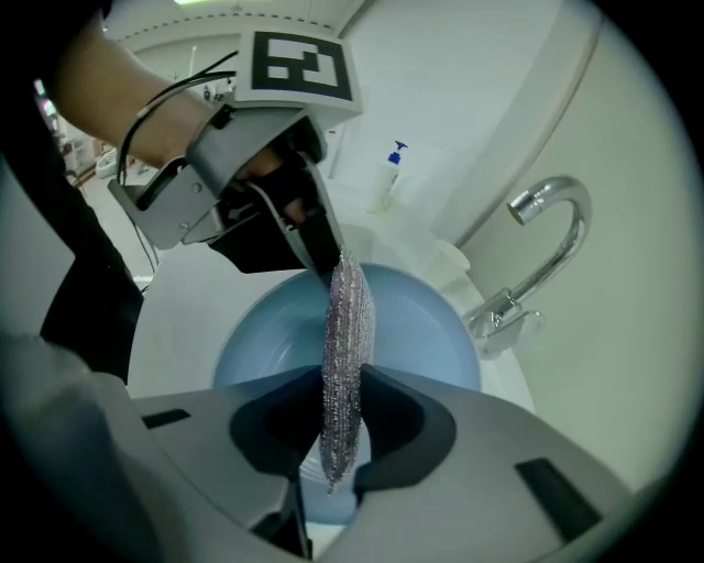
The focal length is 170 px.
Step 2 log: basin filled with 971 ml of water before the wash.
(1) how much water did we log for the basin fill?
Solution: The log says 971 ml.
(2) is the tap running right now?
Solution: No, there's no water coming out of the tap.
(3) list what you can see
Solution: A sparkly purple-grey scrubber, two grippers, a blue basin, a chrome tap, a white pump bottle with a blue top, a black-and-white marker and part of someone's arm.
(4) which one closer to camera, the scrubber at [343, 363] or the spot at [381, 232]? Format: JSON
Solution: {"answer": "scrubber at [343, 363]"}
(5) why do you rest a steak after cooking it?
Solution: Resting lets the juices settle back into the meat so fewer run out when you cut it.
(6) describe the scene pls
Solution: Two grippers are holding a glittery, purple-grey scrubbing pad over a round blue basin. A curved chrome tap is on the right and a pump bottle stands behind the basin. Someone's arm reaches in from the upper left to work one of the grippers.
